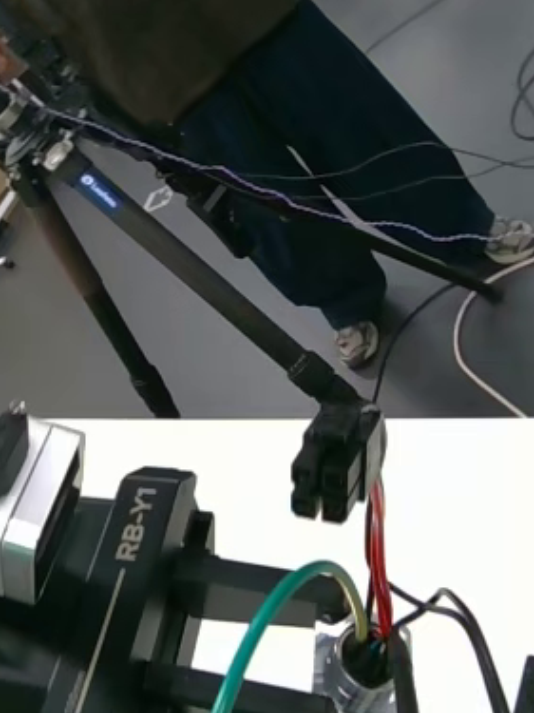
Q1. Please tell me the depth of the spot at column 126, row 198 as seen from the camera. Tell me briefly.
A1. About 0.96 meters.

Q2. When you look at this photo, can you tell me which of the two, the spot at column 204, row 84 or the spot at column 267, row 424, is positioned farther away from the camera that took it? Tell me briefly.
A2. The spot at column 204, row 84.

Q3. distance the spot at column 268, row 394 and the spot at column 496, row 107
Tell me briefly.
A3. Somewhere around 1.07 meters.

